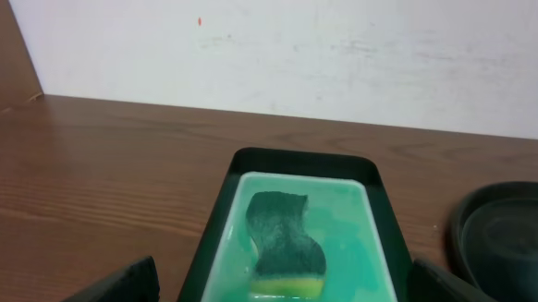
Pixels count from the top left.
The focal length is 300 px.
Operator: How far do I shift left or right to line up with the sponge located at 290,269?
Robot: 7 millimetres right
Operator: how far ahead of the gripper tips is the sponge located at 290,269 along its axis
Robot: roughly 120 millimetres
